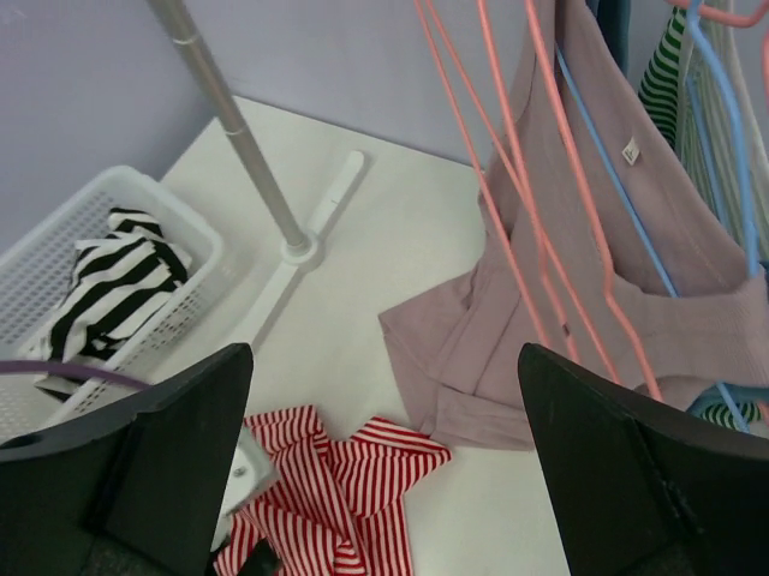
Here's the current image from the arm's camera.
Does the end effector need a leftward or rightward shift to align with the blue garment at [615, 24]? Right
What is the projected distance from the fingertips to the blue garment at [615, 24] along the approach direction? Report lengths in centimetres. Roughly is fine. Write numbers in words. Twenty-four centimetres
